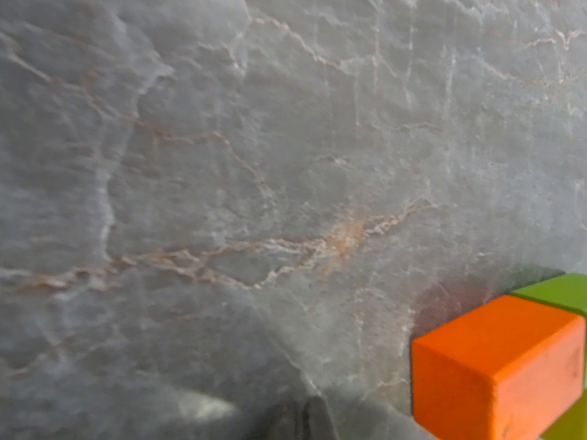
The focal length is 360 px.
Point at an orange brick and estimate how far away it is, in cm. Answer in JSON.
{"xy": [496, 369], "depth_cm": 10.1}
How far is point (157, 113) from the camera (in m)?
0.07
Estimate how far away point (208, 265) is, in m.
0.08
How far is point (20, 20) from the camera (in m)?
0.06
